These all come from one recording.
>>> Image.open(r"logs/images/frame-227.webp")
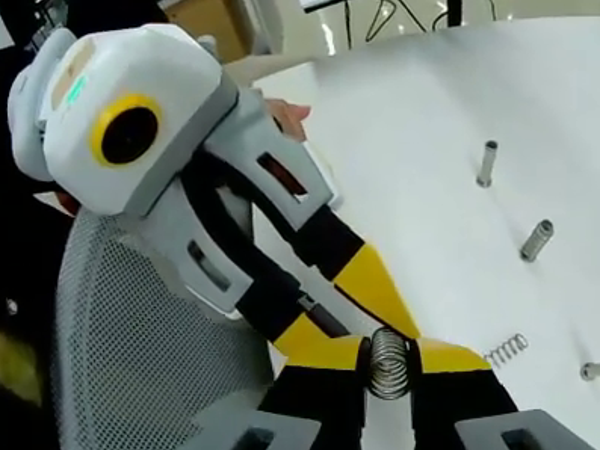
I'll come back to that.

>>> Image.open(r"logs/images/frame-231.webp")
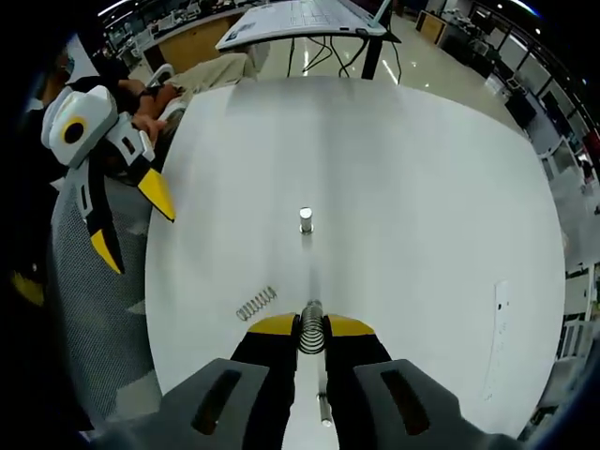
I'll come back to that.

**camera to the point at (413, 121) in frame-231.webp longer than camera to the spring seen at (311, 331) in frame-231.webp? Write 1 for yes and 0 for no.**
1

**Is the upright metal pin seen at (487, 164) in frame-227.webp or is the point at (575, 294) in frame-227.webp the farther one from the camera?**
the upright metal pin seen at (487, 164) in frame-227.webp

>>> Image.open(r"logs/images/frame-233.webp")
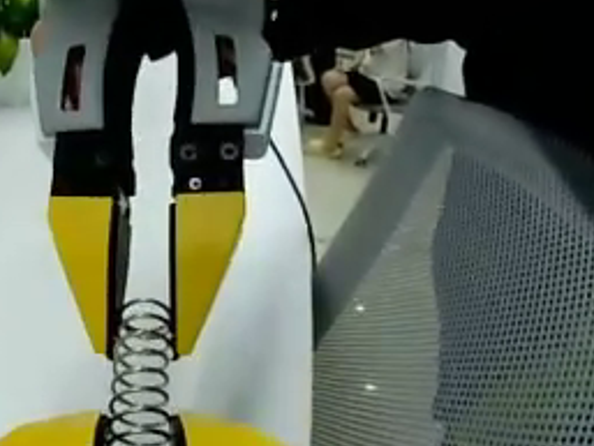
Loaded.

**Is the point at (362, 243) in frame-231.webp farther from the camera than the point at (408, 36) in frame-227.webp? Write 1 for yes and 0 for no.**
0

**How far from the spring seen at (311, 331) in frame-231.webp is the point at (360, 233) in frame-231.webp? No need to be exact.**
about 16 cm

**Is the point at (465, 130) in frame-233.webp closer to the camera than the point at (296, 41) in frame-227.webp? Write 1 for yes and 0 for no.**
1

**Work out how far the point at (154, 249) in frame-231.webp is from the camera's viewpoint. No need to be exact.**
about 23 cm

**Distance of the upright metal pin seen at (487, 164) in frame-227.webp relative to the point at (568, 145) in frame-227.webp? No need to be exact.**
about 14 cm

